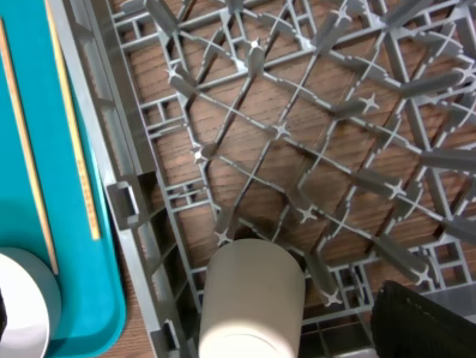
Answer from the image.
Coming at the white cup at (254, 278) from the side opposite the gripper: is that from the left or right in the image?
Answer: right
If a left-to-right scan line sweeps across the photo, does it pass the gripper after or before the white cup?
Answer: before
